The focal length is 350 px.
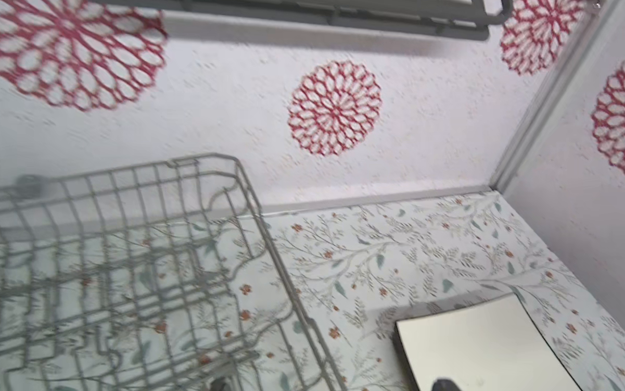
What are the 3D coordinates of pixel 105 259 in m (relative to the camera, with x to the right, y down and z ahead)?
(-0.295, 0.087, 0.527)

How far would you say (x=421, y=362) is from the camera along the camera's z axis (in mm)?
431

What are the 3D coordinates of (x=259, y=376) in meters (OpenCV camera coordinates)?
(-0.064, 0.210, 0.435)

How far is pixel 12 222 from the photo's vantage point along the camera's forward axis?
0.523 meters

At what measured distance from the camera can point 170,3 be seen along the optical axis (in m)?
0.352

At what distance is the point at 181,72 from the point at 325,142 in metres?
0.257

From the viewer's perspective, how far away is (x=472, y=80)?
0.645 metres

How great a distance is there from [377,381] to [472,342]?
5.58 inches

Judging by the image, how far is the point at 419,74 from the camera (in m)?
0.606

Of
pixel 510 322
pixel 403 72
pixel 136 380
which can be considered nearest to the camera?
pixel 136 380

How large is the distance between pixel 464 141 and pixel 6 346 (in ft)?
2.623

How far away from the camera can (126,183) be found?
0.564 metres

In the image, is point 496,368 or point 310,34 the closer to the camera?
point 496,368

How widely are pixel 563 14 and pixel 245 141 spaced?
60.8 centimetres

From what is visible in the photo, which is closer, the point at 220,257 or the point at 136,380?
the point at 136,380

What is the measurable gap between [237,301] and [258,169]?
9.03 inches

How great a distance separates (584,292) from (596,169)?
0.223 meters

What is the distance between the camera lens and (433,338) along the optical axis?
455 mm

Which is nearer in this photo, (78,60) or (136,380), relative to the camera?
(136,380)

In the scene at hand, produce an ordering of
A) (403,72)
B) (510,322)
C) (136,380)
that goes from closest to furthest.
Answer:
1. (136,380)
2. (510,322)
3. (403,72)

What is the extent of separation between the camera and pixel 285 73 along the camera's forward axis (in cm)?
54.4

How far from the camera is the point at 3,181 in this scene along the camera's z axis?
524mm

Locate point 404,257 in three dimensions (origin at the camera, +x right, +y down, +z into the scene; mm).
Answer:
(163, 103, 606)
